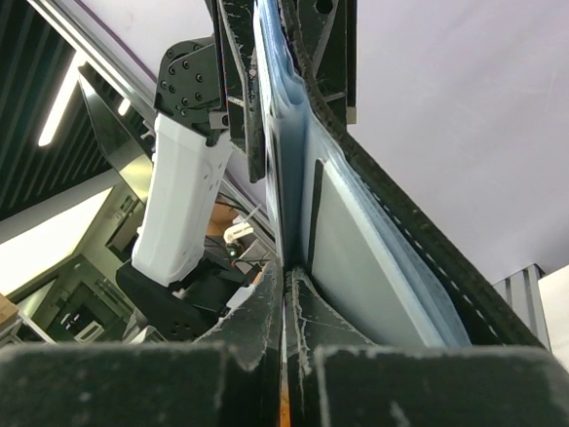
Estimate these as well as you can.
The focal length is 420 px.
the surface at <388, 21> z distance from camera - 0.554 m
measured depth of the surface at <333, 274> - 0.114 m
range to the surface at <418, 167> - 0.624 m
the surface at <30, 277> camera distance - 4.061 m
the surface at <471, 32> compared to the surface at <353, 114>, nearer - the surface at <353, 114>
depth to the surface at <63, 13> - 0.733 m
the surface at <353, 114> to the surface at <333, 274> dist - 0.136 m
